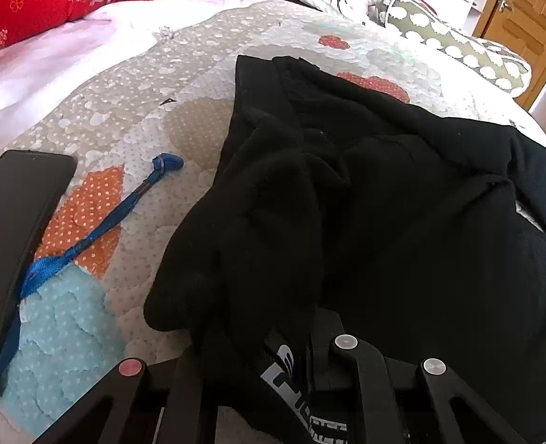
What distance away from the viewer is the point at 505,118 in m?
0.350

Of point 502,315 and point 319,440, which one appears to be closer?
point 319,440

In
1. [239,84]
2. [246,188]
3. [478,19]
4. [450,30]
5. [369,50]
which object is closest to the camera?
[246,188]

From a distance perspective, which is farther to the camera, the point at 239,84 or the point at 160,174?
the point at 239,84

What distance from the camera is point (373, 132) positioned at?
0.214 m

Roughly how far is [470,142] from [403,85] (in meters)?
0.164

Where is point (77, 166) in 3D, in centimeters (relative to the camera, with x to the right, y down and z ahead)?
(-13.4, -3.8, 16.4)

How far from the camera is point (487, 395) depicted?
4.01 inches

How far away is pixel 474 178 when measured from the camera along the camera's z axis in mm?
185

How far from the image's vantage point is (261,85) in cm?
23.0

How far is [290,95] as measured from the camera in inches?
8.99

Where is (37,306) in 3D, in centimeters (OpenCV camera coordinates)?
(-11.7, 4.2, 10.4)

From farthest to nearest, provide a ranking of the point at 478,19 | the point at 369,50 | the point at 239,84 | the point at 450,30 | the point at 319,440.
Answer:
the point at 478,19 > the point at 450,30 > the point at 369,50 > the point at 239,84 > the point at 319,440

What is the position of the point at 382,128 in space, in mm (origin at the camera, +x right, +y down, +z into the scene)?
(90, -77, 217)

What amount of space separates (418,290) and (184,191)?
0.141m

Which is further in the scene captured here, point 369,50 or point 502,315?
point 369,50

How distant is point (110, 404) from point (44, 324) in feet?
0.268

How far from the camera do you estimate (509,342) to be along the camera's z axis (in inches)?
4.61

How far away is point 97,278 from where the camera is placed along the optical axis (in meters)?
0.120

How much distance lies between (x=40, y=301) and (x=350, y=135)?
0.228 m

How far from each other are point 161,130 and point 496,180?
0.270 metres

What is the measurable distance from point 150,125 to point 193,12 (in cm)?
31.7

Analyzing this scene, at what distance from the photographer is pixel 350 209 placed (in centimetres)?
15.1
